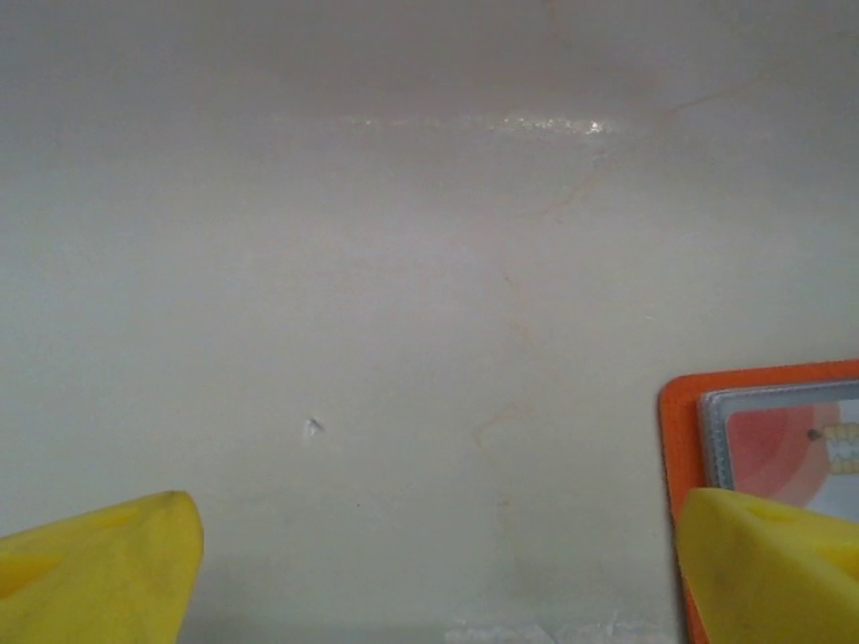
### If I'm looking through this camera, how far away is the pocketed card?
5.0 inches

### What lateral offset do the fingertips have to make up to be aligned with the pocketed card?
right 3.3 inches

